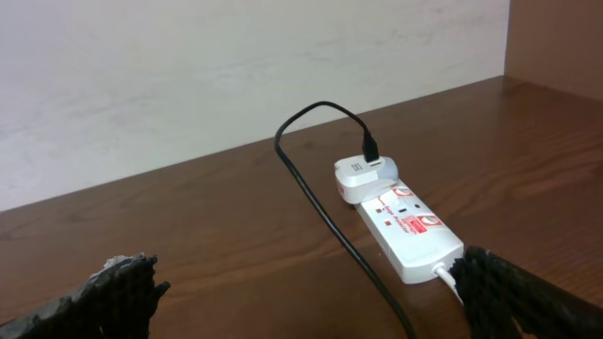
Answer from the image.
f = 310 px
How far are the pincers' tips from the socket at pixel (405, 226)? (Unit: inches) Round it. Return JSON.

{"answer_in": 9}

